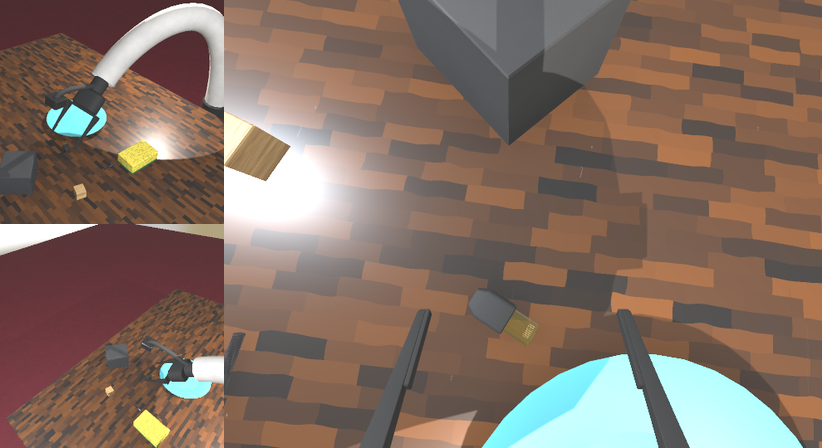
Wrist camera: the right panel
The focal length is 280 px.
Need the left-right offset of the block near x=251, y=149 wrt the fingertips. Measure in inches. Estimate: 5.5 in to the left.
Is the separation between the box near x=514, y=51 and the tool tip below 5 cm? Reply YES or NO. NO
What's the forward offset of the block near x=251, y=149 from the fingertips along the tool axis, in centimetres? 6.3 cm or so.
